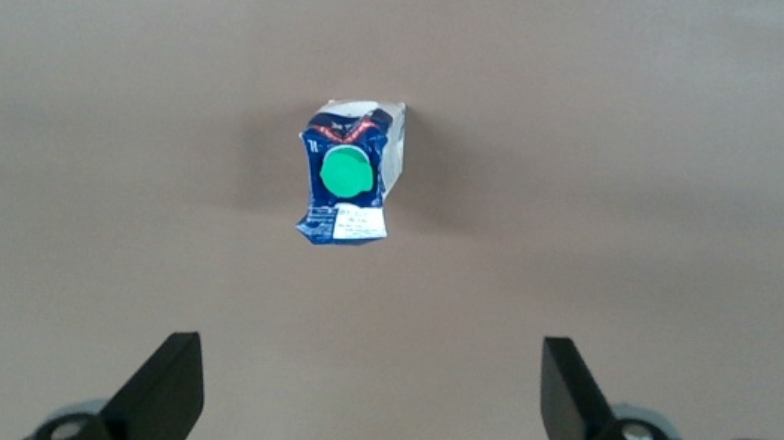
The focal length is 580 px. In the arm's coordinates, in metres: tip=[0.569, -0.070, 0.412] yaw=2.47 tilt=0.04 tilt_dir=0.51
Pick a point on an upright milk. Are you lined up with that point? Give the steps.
Upright milk: pixel (348, 173)
Where the gripper would land: (407, 137)
Gap right in the image ≈ -0.034 m
Gap up in the image ≈ 0.006 m, after correcting for the viewing angle (in raw pixels, the point is below the landing spot)
Image right, in the arm's axes = (cos(yaw), sin(yaw)) = (cos(2.47), sin(2.47)) = (-0.783, 0.622)
Image up, in the arm's axes = (-sin(yaw), cos(yaw)) = (-0.622, -0.783)
Move = gap right × image right + gap up × image up = -0.034 × (-0.783, 0.622) + 0.006 × (-0.622, -0.783) = (0.023, -0.026) m
Target = tip + move = (0.569, -0.070) + (0.023, -0.026) = (0.592, -0.096) m
Distance to move = √(0.023² + (-0.026)²) = 0.035 m
Lined up (within 0.02 m)? 0.035 ≥ 0.02, so no
